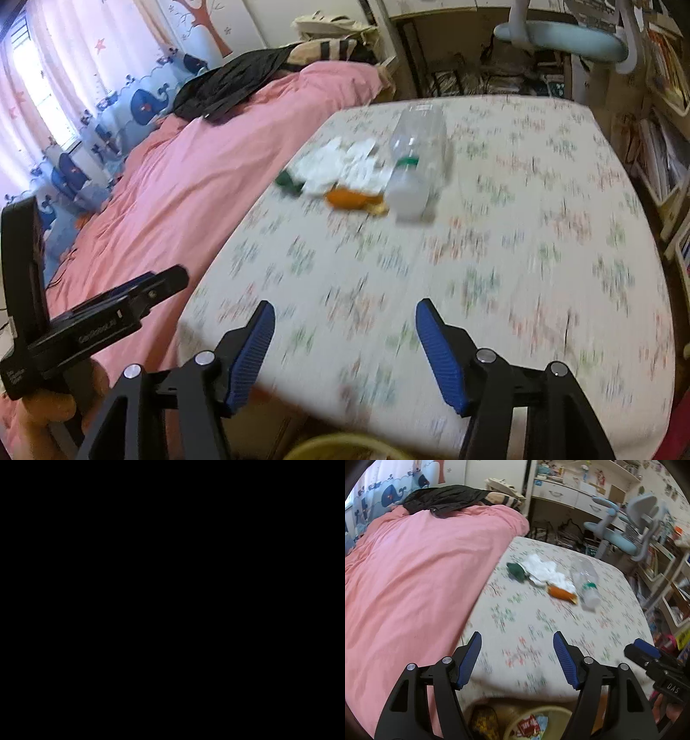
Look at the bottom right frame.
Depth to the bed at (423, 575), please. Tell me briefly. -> Depth: 192 millimeters.
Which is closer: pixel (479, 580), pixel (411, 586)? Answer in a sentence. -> Pixel (411, 586) is closer.
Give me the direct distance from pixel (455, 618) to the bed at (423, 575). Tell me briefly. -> Close to 101 millimeters.
